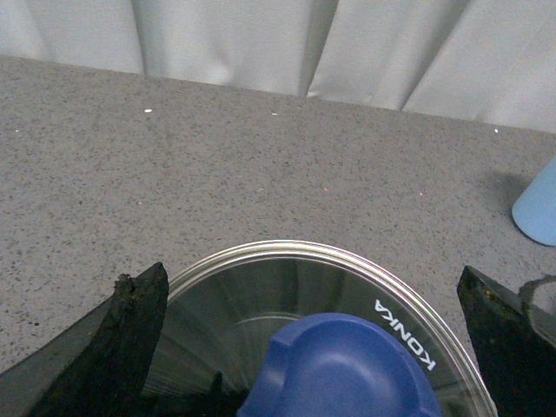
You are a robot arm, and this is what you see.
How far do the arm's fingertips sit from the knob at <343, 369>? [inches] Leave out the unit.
1.2

